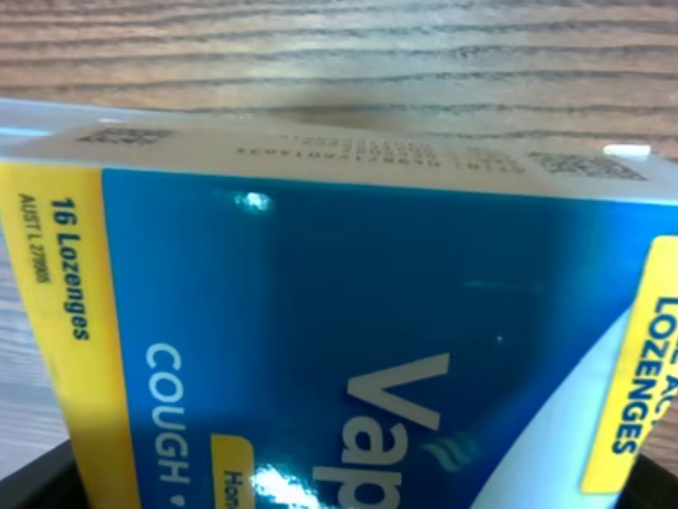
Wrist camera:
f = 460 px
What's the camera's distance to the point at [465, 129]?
173 mm
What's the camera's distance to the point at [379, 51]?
167 mm
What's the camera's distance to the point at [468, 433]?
58 mm
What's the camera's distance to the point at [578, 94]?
168 mm
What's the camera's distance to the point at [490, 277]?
50 mm
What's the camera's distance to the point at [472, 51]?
166 mm
